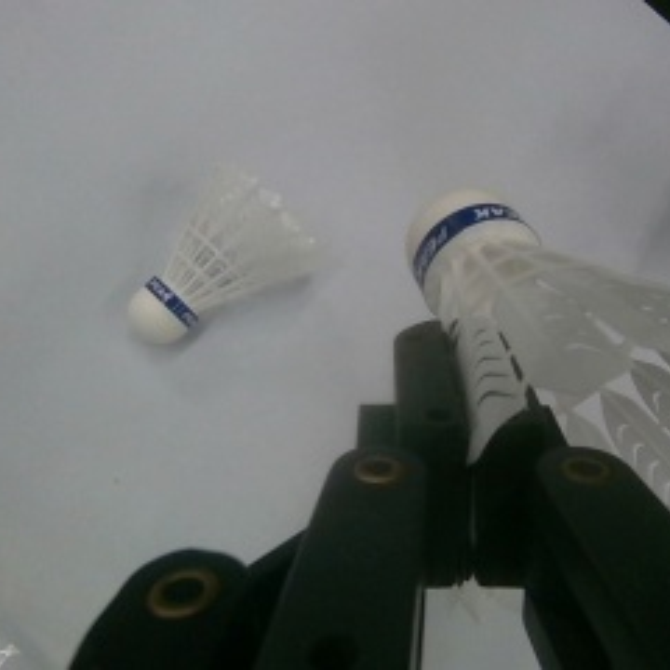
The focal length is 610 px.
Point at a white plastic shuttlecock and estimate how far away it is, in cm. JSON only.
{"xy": [247, 249], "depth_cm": 24.5}
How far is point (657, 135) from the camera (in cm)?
41.7
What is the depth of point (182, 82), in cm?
30.7
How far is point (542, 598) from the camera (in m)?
0.07
